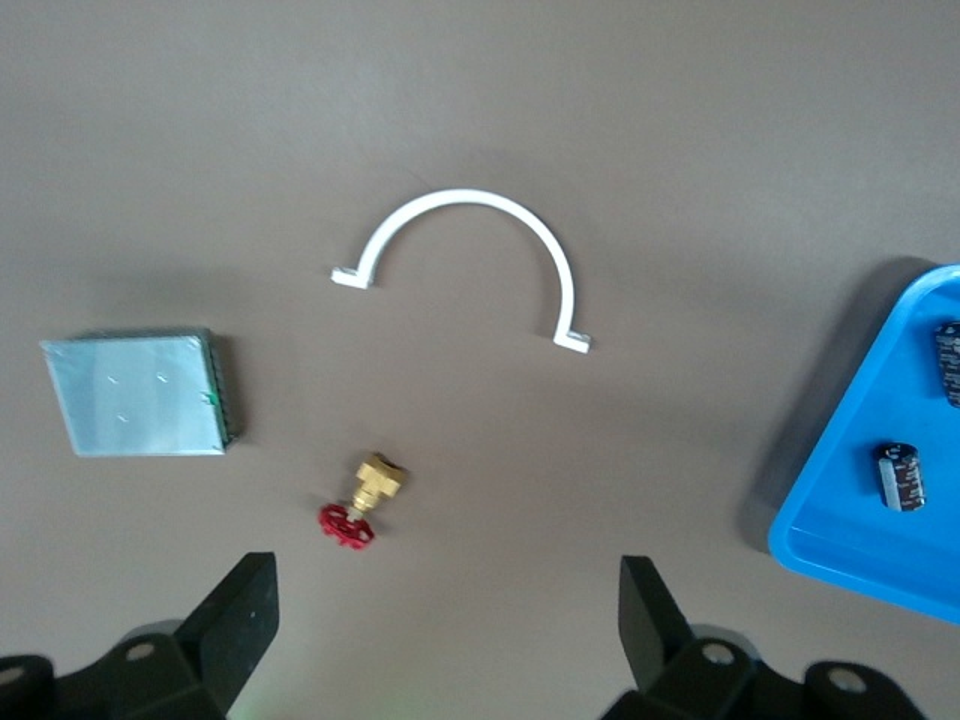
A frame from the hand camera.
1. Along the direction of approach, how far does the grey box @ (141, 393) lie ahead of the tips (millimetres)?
Still 293 mm.
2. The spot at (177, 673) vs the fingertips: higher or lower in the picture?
In the picture, the spot at (177, 673) appears lower than the fingertips.
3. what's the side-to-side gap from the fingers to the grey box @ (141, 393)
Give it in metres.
About 0.261 m to the left.
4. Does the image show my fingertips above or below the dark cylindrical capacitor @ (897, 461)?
The fingertips appear below the dark cylindrical capacitor @ (897, 461) in the image.
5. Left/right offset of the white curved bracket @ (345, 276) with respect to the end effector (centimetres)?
Approximately 9.3 cm to the left.
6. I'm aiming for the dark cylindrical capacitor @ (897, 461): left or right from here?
Going by the photo, right.
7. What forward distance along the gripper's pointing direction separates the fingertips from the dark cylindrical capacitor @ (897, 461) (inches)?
10.8 in or so.
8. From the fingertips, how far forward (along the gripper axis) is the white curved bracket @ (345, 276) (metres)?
Around 0.276 m forward.
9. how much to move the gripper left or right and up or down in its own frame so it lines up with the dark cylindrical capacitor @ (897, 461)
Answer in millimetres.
It's 325 mm to the right and 34 mm down in the gripper's frame.
